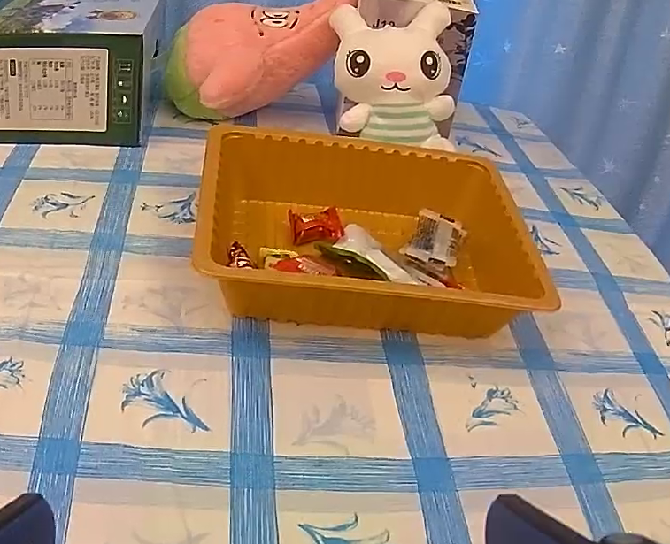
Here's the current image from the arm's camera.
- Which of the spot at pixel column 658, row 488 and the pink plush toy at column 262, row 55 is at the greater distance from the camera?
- The pink plush toy at column 262, row 55.
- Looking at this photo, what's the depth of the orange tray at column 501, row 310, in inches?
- About 19.3 in.
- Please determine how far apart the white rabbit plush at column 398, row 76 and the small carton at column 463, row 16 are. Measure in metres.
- About 0.124 m.
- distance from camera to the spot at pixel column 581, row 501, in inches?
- About 16.1 in.
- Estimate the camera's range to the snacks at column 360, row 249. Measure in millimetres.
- About 560 mm.
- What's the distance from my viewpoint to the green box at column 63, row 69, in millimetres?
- About 614 mm.
